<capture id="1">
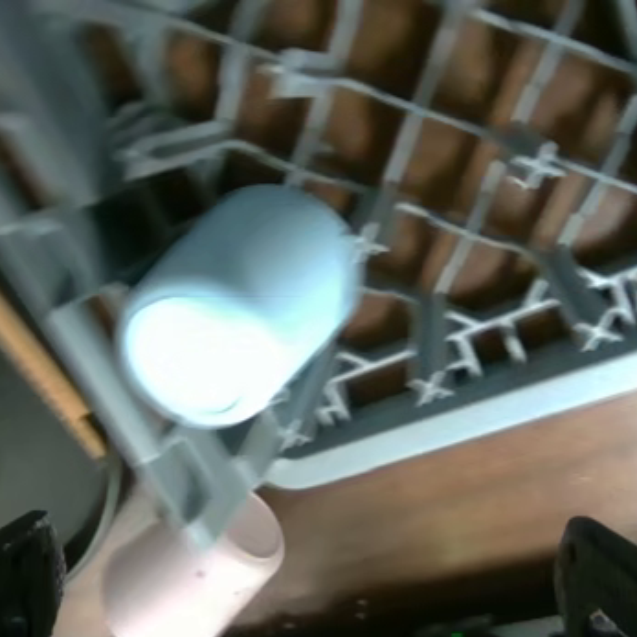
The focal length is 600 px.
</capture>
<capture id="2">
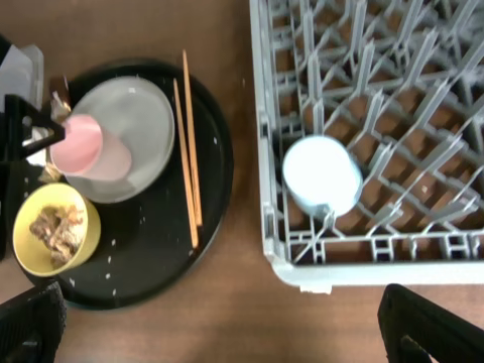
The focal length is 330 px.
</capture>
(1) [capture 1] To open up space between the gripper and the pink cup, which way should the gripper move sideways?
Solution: right
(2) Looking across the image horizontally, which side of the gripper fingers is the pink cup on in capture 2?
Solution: left
